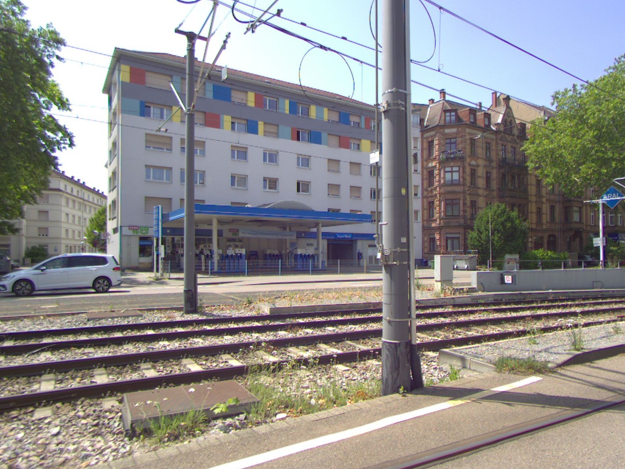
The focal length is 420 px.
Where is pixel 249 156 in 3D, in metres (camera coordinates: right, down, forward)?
(-6.57, -7.82, 43.80)

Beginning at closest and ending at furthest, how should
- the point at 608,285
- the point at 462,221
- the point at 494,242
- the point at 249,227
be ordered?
1. the point at 608,285
2. the point at 249,227
3. the point at 494,242
4. the point at 462,221

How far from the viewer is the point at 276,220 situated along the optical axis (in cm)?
4339

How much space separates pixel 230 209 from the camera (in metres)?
30.8

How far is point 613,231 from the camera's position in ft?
209

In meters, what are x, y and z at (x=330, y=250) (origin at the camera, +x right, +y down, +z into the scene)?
(2.37, 2.05, 55.83)

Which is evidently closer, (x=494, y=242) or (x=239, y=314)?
(x=239, y=314)

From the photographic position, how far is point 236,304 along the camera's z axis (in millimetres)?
12461

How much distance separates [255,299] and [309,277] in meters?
13.5

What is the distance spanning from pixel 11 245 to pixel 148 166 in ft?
146

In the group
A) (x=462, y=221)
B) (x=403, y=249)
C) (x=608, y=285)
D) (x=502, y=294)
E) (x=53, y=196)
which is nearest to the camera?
(x=403, y=249)

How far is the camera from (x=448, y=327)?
972cm

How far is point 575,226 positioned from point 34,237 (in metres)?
89.4

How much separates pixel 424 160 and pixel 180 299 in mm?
42386

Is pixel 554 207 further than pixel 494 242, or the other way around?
pixel 554 207

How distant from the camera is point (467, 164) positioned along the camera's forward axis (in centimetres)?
4825

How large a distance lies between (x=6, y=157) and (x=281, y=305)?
2930cm

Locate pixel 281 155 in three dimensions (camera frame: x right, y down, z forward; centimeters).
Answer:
(-344, -825, 4579)

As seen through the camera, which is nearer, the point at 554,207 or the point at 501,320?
the point at 501,320

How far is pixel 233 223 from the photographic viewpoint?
42.6m

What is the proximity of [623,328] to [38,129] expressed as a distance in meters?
37.7

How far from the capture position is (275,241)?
149ft

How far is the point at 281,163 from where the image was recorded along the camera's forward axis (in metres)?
45.8
